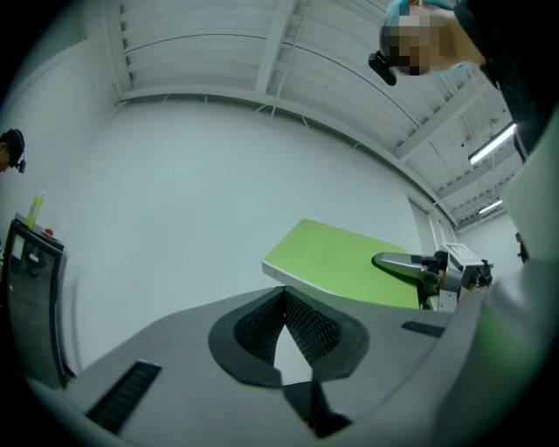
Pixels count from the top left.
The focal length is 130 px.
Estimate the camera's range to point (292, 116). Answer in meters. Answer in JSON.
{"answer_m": 1.277}
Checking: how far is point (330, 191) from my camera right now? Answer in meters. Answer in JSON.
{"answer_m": 0.969}
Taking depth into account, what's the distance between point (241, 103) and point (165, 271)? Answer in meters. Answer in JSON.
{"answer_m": 1.709}
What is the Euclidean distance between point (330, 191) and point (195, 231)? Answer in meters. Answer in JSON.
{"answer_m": 0.939}
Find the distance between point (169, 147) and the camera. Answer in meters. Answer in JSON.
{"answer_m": 0.688}
